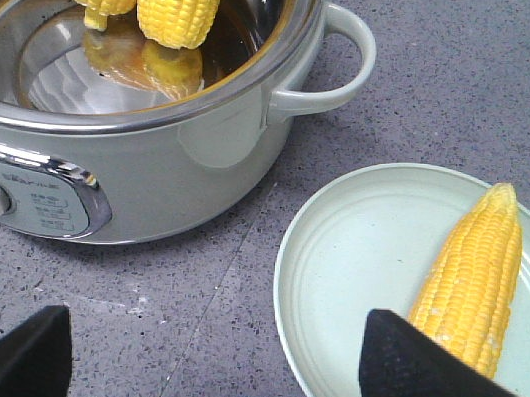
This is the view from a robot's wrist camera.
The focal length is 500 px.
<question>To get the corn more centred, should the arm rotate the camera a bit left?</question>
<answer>no</answer>
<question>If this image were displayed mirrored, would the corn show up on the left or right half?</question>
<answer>left</answer>
